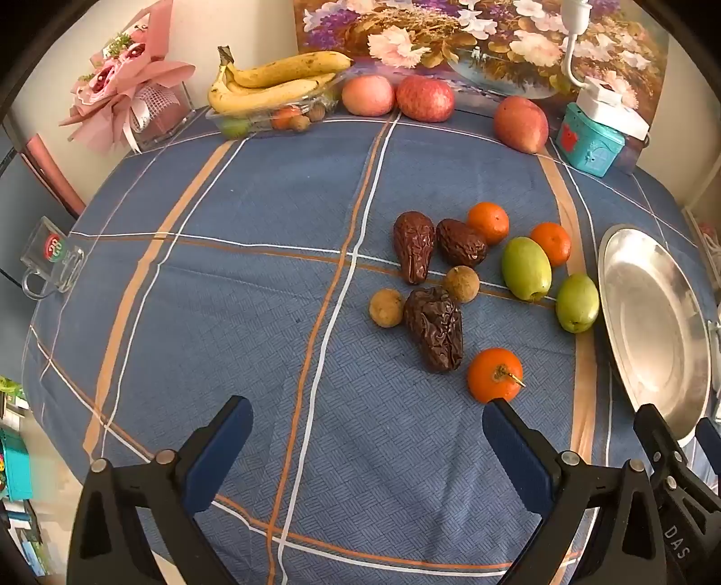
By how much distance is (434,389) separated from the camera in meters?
0.171

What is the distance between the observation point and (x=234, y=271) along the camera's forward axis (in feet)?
0.706

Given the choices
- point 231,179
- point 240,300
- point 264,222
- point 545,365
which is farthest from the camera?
point 231,179

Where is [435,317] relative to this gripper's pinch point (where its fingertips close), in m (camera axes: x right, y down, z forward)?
(0.042, -0.034, 0.031)

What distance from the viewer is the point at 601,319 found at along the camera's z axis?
0.177m

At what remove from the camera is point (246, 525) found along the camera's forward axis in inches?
5.35

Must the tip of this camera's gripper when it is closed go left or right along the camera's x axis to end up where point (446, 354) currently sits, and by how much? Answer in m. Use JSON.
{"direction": "right", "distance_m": 0.050}

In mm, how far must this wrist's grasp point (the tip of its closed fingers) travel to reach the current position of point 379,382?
46

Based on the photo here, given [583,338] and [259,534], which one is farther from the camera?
[583,338]

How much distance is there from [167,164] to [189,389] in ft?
1.260

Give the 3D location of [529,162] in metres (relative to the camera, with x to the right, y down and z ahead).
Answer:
(0.200, -0.187, 0.253)

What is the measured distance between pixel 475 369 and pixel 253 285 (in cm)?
17.4

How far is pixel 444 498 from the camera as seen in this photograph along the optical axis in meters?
0.141

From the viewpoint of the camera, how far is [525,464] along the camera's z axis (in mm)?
68

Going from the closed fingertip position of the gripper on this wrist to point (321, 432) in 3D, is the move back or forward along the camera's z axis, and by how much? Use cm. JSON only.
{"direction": "forward", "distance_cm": 3.3}

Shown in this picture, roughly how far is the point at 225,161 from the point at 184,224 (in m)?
0.110

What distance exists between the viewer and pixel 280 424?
0.544 feet

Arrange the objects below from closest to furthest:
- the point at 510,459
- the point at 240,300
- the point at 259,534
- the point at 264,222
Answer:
the point at 510,459
the point at 259,534
the point at 240,300
the point at 264,222

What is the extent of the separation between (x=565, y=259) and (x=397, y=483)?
212 mm

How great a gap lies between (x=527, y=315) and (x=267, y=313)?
7.76 inches

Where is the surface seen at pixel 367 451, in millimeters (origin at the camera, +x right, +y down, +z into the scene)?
(2, 84, 157)

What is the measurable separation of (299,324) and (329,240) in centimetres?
7.6

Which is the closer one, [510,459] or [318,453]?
[510,459]

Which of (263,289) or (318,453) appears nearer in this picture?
(318,453)

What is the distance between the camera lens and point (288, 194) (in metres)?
0.247

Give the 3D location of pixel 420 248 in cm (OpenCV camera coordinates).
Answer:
(3.9, -4.7, 18.8)

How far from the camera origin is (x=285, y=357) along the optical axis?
0.603ft
